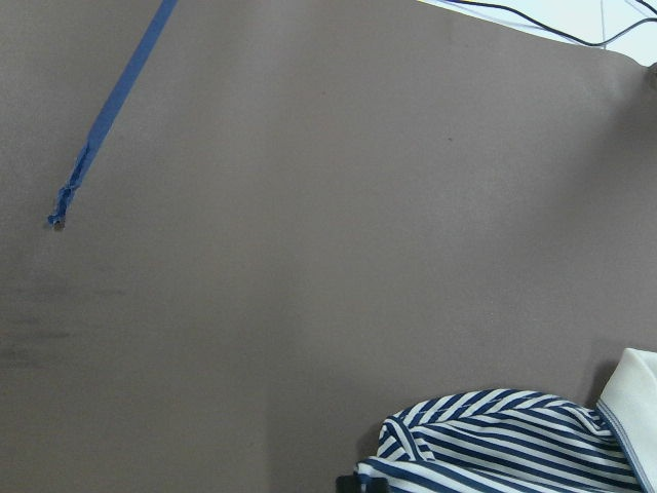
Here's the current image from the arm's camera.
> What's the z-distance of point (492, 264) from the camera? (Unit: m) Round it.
approx. 0.29 m
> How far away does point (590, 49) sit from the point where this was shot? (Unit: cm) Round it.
approx. 38 cm
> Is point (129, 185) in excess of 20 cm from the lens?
yes
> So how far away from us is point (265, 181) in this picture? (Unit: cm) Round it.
approx. 29 cm
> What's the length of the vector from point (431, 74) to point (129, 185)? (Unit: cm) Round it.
approx. 22 cm
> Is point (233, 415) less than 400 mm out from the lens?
yes
